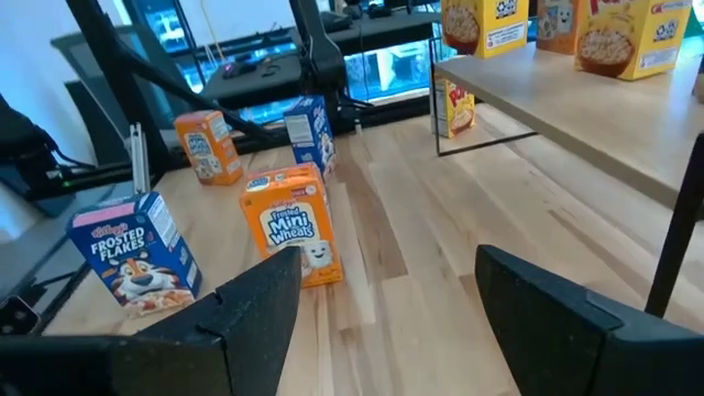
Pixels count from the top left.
(1) In normalised coordinates running from -1 at the left edge to +1 at the right edge, is the blue cereal box at 123,232's horizontal coordinate negative or positive?
Solution: negative
(2) Swinging the camera left or right: which one points it more away from the yellow cereal box at 631,29?
Solution: left
